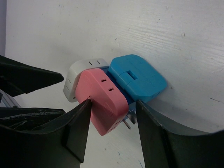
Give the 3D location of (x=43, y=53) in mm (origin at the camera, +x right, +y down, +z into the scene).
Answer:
(-190, -87, 366)

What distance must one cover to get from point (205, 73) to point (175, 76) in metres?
0.032

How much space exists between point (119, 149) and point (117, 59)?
155mm

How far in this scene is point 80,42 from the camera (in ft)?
0.896

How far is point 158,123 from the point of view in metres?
0.081

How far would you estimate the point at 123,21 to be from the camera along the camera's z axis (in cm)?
21.1

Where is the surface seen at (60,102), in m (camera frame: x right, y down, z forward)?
(-0.131, 0.039, 0.333)

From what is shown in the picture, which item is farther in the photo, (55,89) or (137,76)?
(55,89)

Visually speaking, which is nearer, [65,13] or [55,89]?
[65,13]

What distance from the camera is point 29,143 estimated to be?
47 mm

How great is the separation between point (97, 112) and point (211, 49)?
140 mm

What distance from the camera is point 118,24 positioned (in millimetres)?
216

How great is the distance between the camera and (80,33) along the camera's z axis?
0.270 metres

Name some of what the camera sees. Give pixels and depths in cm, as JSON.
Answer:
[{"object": "blue socket", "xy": [138, 77], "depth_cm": 15.9}]

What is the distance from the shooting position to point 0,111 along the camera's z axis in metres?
0.120

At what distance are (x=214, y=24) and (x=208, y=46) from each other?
0.023m

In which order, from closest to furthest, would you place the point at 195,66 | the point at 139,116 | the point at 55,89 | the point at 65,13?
the point at 139,116, the point at 195,66, the point at 65,13, the point at 55,89

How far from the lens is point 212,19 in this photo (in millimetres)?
145
